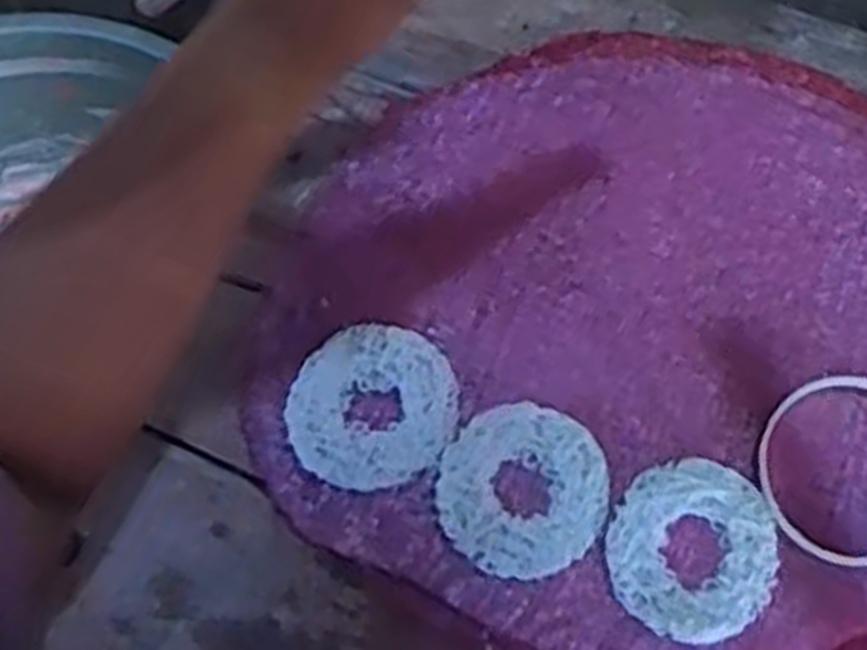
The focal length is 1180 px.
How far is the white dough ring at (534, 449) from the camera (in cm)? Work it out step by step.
Edges: (521, 402), (521, 581)
True size ~ 8.6 cm
Size in the image = 581 - 402 = 179 px
Depth = focal length * true size / size in the image = 1180 * 8.6 / 179 = 56.7 cm
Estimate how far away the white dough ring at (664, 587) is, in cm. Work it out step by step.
Edges: (694, 457), (694, 646)
True size ~ 8.9 cm
Size in the image = 646 - 457 = 189 px
Depth = focal length * true size / size in the image = 1180 * 8.9 / 189 = 55.6 cm
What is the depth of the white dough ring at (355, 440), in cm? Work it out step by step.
Edges: (283, 407), (458, 407)
True size ~ 8.6 cm
Size in the image = 458 - 283 = 175 px
Depth = focal length * true size / size in the image = 1180 * 8.6 / 175 = 58.0 cm
